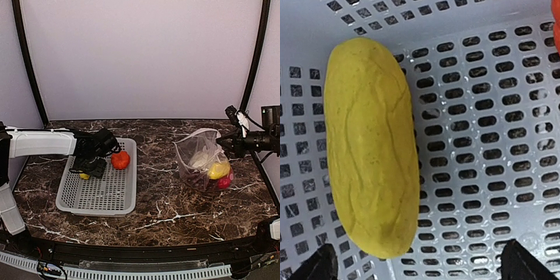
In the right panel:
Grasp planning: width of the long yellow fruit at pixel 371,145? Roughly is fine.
2 in.
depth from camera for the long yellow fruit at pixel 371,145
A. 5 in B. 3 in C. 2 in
A
